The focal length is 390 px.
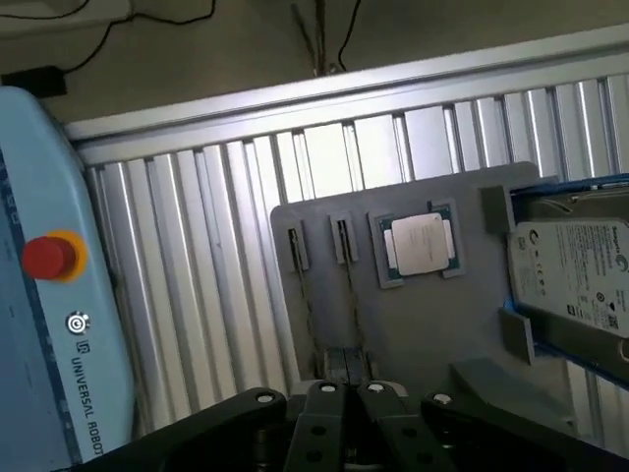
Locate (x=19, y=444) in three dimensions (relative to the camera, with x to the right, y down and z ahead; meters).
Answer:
(-0.220, 0.153, 0.286)

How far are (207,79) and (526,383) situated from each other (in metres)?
1.169

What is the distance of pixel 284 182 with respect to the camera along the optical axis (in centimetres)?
30.9

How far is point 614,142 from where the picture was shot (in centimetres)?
30.2

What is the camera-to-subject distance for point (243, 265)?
313 millimetres

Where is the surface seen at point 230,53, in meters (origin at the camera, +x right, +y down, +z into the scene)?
(-0.254, -0.570, 1.172)

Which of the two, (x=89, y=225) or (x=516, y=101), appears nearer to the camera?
(x=89, y=225)

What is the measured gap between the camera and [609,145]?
30.3 centimetres

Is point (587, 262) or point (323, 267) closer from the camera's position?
point (587, 262)

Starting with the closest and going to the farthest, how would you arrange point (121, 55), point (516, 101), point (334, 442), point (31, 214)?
point (334, 442)
point (31, 214)
point (516, 101)
point (121, 55)

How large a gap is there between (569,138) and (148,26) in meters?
1.273

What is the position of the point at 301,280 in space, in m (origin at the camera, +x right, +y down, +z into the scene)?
(-0.010, 0.031, 0.298)

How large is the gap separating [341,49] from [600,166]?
3.221 ft

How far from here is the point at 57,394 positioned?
0.282 m

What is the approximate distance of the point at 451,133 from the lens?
304 mm

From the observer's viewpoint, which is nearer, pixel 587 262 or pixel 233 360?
pixel 587 262

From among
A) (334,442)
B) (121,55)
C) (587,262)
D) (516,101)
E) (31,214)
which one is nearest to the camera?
(334,442)

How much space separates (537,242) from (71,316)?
324 mm

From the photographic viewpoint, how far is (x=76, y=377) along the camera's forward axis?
278mm

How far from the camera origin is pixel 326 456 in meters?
0.074

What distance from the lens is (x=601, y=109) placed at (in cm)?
30.2

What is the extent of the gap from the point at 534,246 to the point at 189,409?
288 mm

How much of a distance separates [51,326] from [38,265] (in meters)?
0.051
